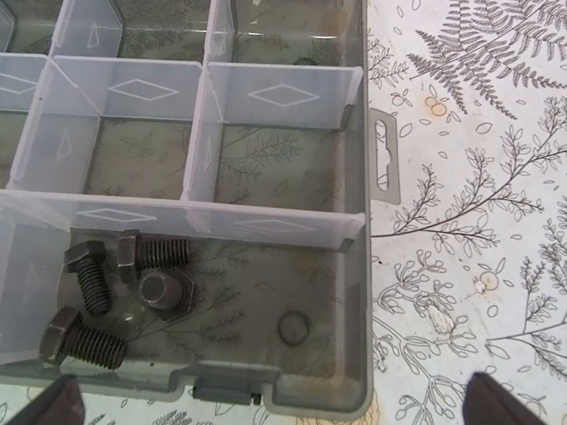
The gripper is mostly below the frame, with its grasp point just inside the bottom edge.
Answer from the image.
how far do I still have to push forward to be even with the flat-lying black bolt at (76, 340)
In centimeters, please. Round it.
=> 6 cm
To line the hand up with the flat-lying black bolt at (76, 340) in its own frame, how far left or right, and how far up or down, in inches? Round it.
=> left 4 in / down 2 in
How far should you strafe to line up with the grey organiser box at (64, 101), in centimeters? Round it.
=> left 11 cm
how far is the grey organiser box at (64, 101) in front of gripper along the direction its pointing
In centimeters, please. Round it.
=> 13 cm
